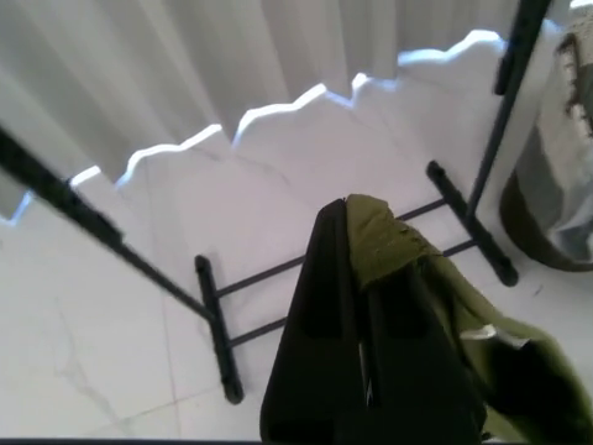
* **depth at the surface at (47, 27):** 101 centimeters
* **range to the surface at (279, 278):** 109 centimeters
* **the surface at (263, 340) distance from viewpoint:** 101 centimeters
* **closer to camera (the surface at (27, 415) vs the surface at (362, 125)):** the surface at (27, 415)
* **the surface at (279, 53) depth from viewpoint:** 123 centimeters
* **the surface at (148, 69) observed depth:** 116 centimeters
